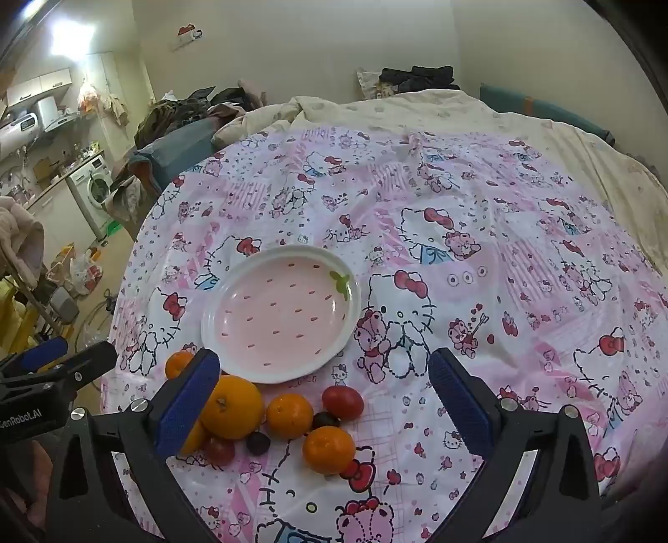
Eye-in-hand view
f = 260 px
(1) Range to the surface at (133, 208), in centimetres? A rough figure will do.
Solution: 67 cm
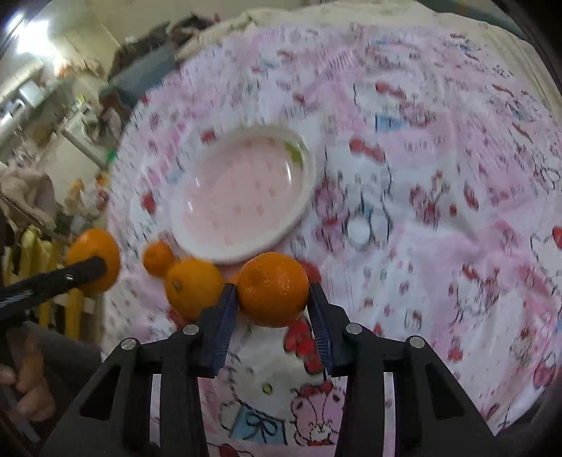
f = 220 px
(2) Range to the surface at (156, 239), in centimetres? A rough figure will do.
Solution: 28 cm
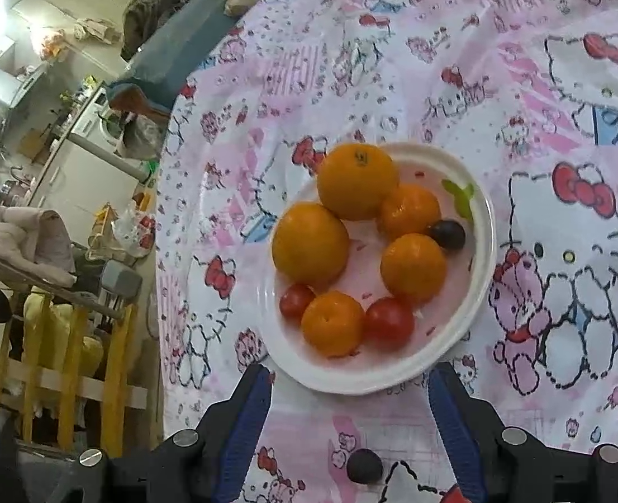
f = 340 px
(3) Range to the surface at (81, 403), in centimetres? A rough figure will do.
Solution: 159 cm
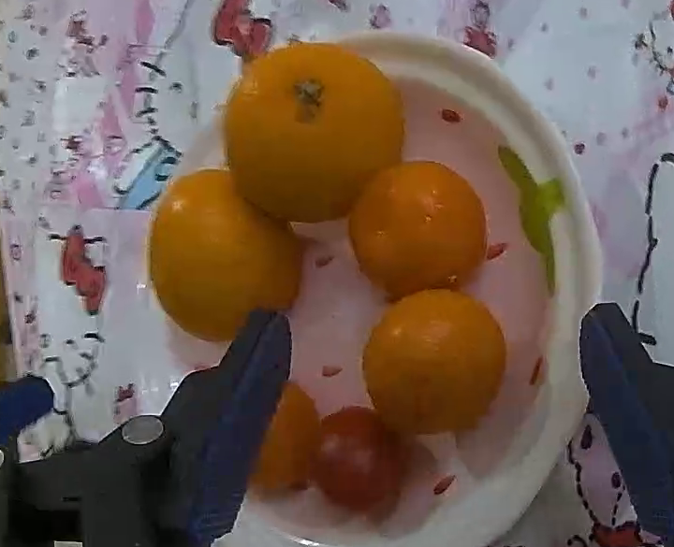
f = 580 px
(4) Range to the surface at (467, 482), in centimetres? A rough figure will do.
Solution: 16 cm
